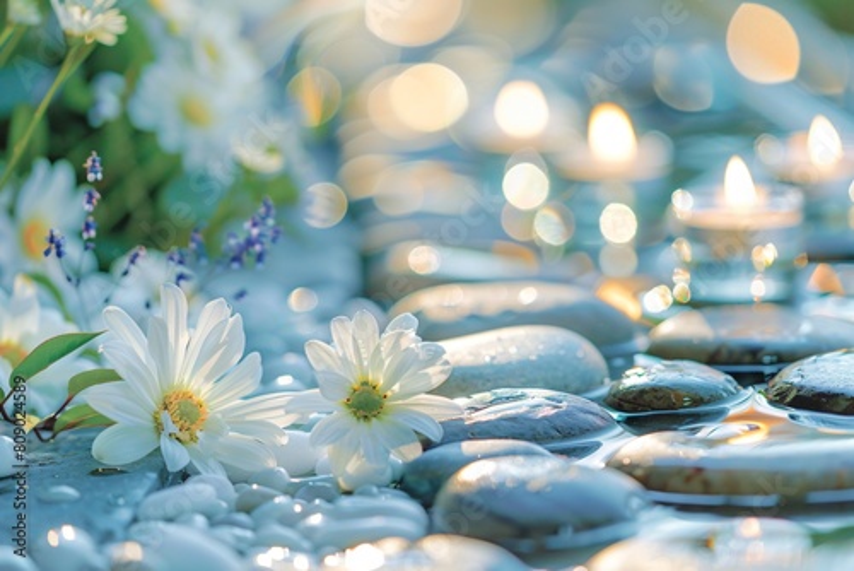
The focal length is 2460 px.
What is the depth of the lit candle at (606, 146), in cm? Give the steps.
Opposite edges: (554, 155), (672, 155)
Actual span: about 5.5 cm
Span in the image = 672 - 554 = 118 px
Depth = focal length * actual span / span in the image = 2460 * 5.5 / 118 = 114.7 cm
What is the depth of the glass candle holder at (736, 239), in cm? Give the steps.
Opposite edges: (735, 155), (734, 303)
Actual span: about 5.1 cm
Span in the image = sqrt((735 - 734)^2 + (303 - 155)^2) = 148 px
Depth = focal length * actual span / span in the image = 2460 * 5.1 / 148 = 84.8 cm
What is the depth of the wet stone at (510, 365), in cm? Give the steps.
Opposite edges: (448, 361), (604, 358)
Actual span: about 4.6 cm
Span in the image = sqrt((604 - 448)^2 + (361 - 358)^2) = 156 px
Depth = focal length * actual span / span in the image = 2460 * 4.6 / 156 = 72.5 cm
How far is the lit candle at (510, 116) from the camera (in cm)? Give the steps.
Opposite edges: (453, 128), (583, 121)
Actual span: about 7.3 cm
Span in the image = sqrt((583 - 453)^2 + (128 - 121)^2) = 130 px
Depth = focal length * actual span / span in the image = 2460 * 7.3 / 130 = 138.1 cm
